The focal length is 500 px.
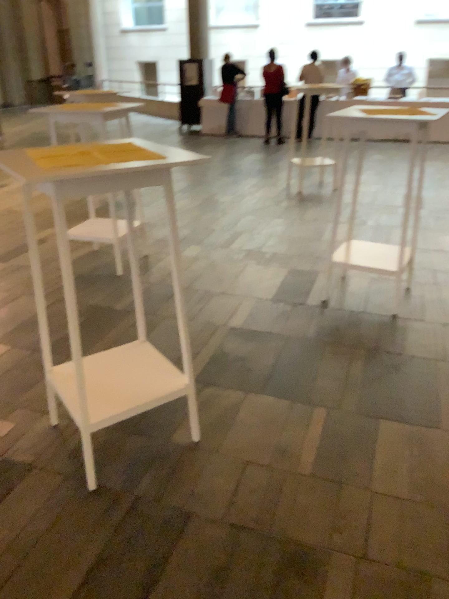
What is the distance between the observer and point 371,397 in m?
2.42

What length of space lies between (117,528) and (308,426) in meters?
0.92

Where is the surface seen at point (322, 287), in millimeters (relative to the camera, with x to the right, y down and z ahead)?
(691, -71, 3580)

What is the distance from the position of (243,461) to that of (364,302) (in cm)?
170

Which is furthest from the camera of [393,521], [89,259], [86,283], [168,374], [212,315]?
[89,259]

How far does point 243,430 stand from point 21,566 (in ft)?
3.24

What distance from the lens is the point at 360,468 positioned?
6.57ft

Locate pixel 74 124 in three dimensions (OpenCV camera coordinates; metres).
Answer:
(-1.07, -1.24, 3.59)

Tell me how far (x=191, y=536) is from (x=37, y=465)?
2.39 ft

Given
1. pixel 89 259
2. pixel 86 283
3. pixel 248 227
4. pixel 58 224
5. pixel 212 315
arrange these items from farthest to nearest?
pixel 248 227, pixel 89 259, pixel 86 283, pixel 212 315, pixel 58 224

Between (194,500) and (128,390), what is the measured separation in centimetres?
49

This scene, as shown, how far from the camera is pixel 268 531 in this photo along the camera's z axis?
1.74 meters

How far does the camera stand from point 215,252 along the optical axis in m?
4.25

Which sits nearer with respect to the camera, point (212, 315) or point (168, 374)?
point (168, 374)

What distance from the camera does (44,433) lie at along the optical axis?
221 centimetres

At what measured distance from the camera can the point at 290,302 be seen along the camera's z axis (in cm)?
339

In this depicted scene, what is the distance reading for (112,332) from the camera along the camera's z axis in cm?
294

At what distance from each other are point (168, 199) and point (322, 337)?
1573 mm

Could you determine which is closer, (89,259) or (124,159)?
(124,159)

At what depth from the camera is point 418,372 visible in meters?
2.62

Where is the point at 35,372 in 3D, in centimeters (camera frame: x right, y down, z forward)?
(-101, 39, 267)

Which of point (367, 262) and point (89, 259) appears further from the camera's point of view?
point (89, 259)

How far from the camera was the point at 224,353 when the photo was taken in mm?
2805
